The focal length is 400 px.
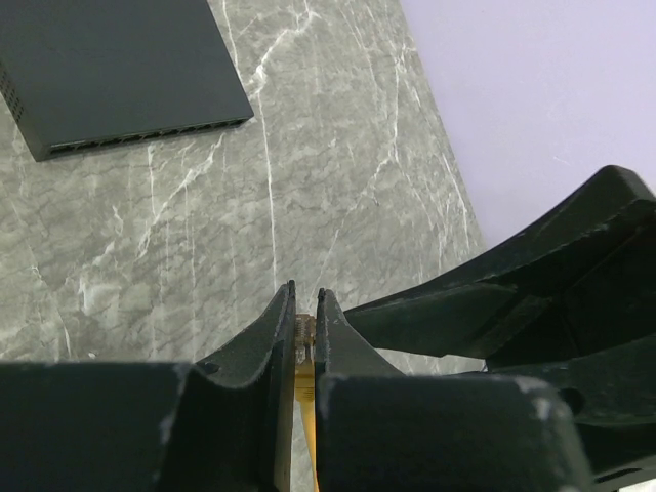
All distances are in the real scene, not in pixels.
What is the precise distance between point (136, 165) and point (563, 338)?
27.0 cm

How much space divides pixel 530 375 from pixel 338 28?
1.610ft

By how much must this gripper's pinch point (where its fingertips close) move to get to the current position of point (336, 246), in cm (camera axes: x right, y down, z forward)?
(1.6, -2.0, 25.5)

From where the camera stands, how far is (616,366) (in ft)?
0.344

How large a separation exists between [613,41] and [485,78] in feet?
0.530

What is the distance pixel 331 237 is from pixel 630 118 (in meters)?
0.443

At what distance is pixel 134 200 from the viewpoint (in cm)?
27.0

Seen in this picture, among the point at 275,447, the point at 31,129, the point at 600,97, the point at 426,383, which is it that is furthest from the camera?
the point at 600,97

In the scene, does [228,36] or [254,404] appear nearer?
[254,404]

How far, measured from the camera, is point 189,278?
0.940 ft

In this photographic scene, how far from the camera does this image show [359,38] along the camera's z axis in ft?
1.717

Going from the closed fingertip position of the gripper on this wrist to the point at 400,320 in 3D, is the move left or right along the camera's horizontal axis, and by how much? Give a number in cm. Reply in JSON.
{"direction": "right", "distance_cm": 3.6}

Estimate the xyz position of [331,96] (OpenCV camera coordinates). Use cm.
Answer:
(0.6, -17.2, 45.3)

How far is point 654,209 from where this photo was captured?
0.403ft

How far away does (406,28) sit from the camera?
0.634 m

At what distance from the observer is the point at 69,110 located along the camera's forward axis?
230 millimetres

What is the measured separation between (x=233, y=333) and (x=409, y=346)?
0.167m

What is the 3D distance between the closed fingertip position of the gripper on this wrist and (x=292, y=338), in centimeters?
5.5

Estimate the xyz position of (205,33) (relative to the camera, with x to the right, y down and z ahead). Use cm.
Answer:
(-9.5, -16.9, 31.2)

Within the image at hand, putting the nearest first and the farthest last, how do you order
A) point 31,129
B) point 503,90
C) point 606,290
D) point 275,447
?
point 275,447, point 606,290, point 31,129, point 503,90

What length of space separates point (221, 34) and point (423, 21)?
0.421m

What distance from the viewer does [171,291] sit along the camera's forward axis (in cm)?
27.5

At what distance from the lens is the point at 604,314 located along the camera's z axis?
136 millimetres

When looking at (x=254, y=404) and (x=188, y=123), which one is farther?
(x=188, y=123)

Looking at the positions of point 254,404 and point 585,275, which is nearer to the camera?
point 254,404

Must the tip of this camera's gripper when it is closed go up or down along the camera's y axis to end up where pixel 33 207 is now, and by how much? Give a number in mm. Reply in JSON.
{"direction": "up", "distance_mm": 41}

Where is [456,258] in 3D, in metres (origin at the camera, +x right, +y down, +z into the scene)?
(0.190, 0.015, 0.585)
